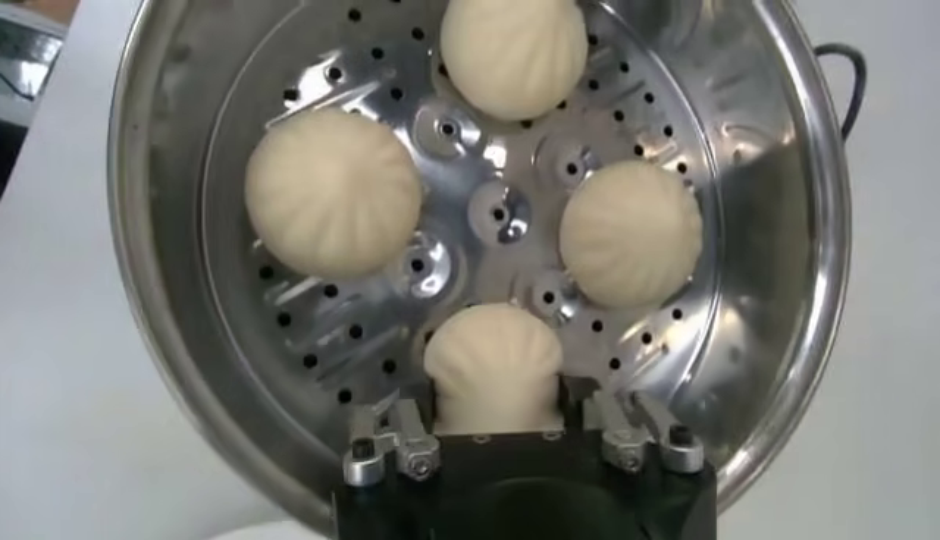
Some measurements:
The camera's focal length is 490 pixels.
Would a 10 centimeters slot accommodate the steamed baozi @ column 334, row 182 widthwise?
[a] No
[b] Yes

b

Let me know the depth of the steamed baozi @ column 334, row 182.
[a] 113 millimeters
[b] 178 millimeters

b

